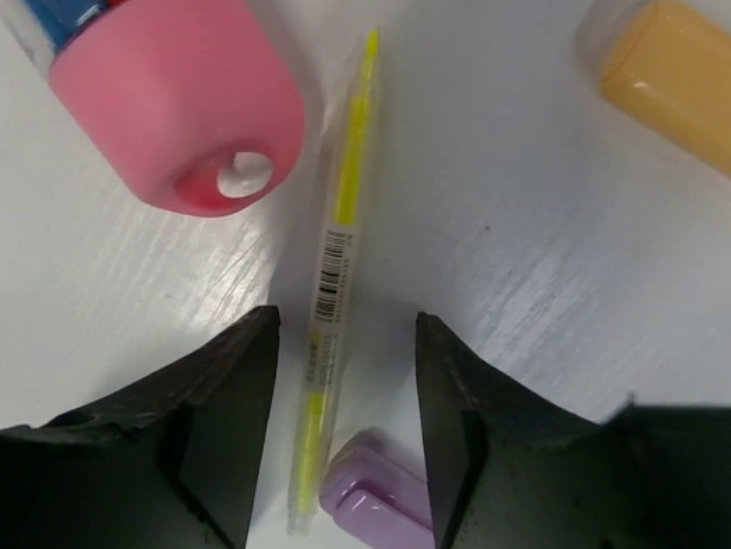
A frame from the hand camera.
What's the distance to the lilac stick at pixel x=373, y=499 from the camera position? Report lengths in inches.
6.2
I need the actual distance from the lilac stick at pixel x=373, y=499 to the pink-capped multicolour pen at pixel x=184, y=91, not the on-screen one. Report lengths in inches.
4.7
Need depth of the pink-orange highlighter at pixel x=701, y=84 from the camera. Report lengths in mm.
114
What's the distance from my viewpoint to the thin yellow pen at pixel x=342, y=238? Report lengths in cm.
14.0
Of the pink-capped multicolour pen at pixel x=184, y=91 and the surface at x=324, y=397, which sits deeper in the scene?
surface at x=324, y=397
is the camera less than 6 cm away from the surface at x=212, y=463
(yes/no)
No.
